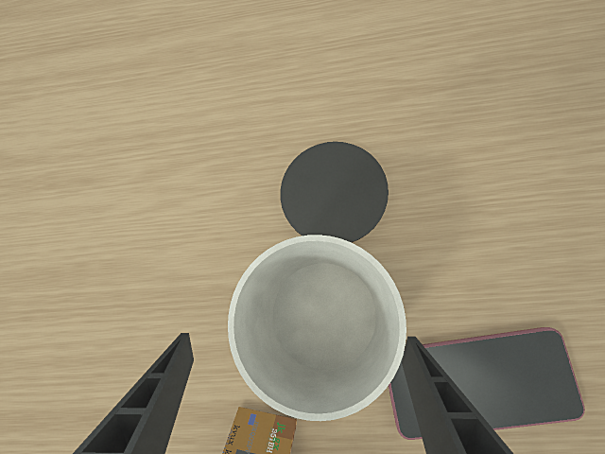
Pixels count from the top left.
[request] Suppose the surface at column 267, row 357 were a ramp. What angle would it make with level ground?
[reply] Roughly 86°.
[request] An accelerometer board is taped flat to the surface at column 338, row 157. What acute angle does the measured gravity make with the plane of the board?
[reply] Roughly 90°.
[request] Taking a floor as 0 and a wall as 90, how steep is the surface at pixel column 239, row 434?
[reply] Roughly 44°.
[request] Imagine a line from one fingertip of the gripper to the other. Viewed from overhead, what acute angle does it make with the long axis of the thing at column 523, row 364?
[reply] Roughly 10°.
